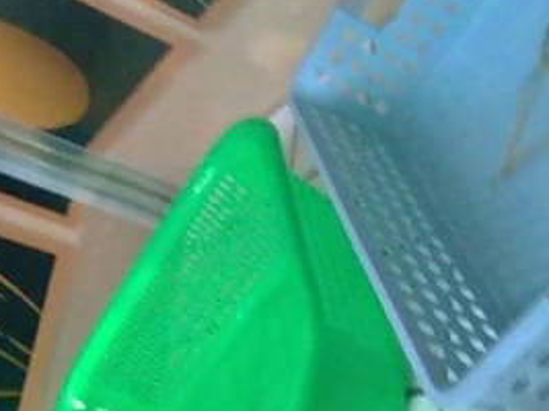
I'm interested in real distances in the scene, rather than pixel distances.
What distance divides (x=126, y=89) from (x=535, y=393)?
1.760ft

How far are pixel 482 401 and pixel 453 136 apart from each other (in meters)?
0.224

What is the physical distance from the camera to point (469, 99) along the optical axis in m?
0.506

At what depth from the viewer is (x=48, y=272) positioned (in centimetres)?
84.3

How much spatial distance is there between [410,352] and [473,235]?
5.33 inches

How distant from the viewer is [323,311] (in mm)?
432

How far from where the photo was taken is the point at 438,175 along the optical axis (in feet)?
1.647

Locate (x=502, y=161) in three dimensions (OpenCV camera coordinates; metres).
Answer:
(0.126, -0.023, 0.459)

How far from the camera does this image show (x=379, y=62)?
0.536 metres

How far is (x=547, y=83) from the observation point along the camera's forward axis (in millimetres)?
451

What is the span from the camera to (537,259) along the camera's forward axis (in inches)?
16.06

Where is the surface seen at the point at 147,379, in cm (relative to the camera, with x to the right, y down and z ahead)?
(-11.1, 15.1, 69.2)

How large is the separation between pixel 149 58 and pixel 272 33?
11.7cm

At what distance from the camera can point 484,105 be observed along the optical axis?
1.614 feet

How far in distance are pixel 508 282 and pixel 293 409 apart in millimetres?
131

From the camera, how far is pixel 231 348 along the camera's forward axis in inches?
25.80

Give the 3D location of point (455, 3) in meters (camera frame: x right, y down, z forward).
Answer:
(0.111, -0.122, 0.523)
